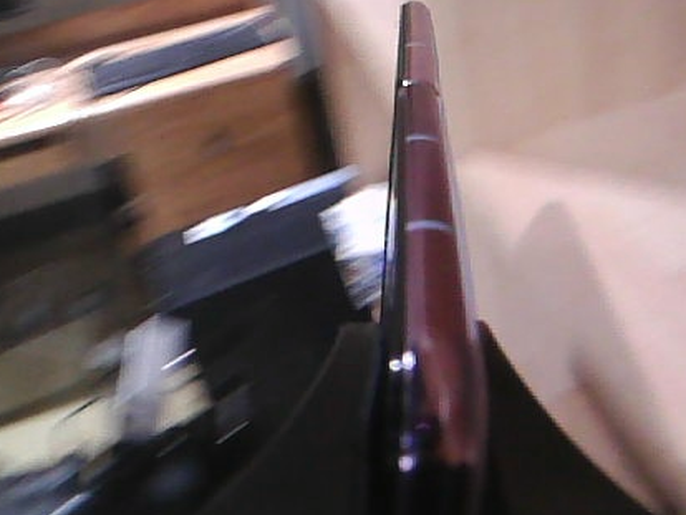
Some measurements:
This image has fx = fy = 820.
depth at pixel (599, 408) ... 11.3 inches.
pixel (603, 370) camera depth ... 11.5 inches.
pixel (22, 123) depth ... 73.4 inches.
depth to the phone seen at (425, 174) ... 4.1 inches.
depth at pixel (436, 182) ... 4.1 inches.
